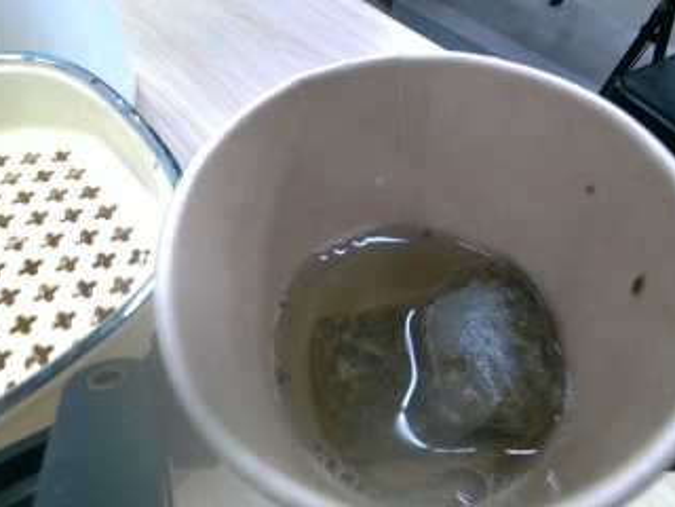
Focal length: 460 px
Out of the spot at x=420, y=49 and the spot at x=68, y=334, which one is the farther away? spot at x=420, y=49
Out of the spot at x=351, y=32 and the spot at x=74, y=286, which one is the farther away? spot at x=351, y=32
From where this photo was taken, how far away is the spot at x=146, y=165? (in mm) 153
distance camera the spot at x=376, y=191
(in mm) 135
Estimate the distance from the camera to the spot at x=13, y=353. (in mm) 136
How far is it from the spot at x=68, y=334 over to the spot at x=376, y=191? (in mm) 100
